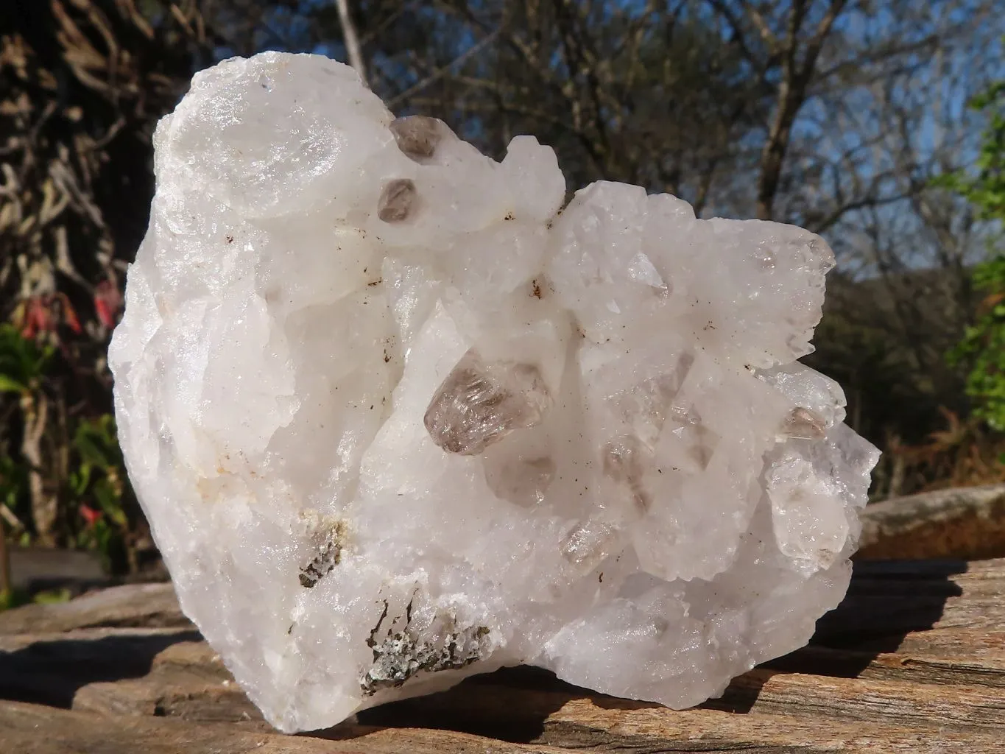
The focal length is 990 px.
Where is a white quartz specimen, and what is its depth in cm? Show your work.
Location: (465, 409)
Edge pixels: (128, 281), (845, 559)
Apparent size = √((845 - 128)² + (559 - 281)²) = 769 px
Actual size ≈ 14.0 cm
Distance from the camera = focal length · actual size / apparent size = 990 · 14.0 / 769 = 18.0 cm
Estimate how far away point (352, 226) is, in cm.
18.1
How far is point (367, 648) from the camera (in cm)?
18.0
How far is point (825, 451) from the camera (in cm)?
18.1
